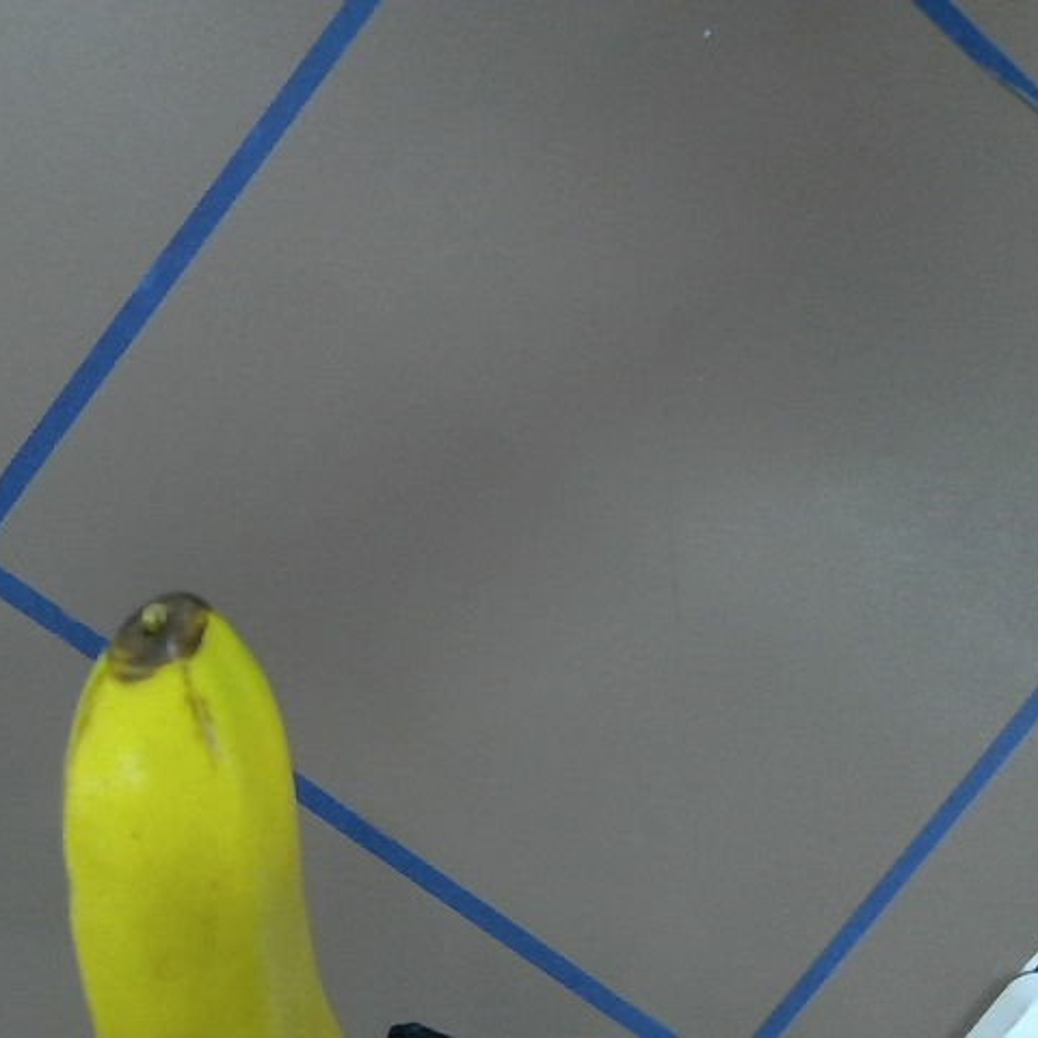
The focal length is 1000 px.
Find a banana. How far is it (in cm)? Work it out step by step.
Position in the image: (180, 809)
Endpoints: (66, 849), (295, 808)
Apparent size = sqrt((295 - 66)^2 + (849 - 808)^2) = 233 px
Real size: about 3.8 cm
Distance = focal length * real size / apparent size = 1000 * 3.8 / 233 = 16.3 cm
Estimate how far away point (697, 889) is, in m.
0.427
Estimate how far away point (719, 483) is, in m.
0.402
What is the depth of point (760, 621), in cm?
41.2
